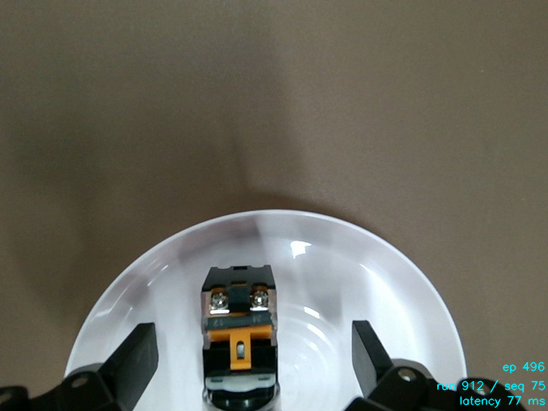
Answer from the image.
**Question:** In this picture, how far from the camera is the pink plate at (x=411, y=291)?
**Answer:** 16 centimetres.

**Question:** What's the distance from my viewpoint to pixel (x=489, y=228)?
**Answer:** 17 centimetres.

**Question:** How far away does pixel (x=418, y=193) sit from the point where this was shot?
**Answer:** 16 centimetres.

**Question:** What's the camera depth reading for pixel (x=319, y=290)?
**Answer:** 16 centimetres.

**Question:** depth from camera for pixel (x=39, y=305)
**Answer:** 15 centimetres.

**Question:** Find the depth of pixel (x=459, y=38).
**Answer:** 16 centimetres.

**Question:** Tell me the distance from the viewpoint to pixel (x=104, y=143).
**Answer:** 15 centimetres.

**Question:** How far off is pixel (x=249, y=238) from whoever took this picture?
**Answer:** 15 centimetres.

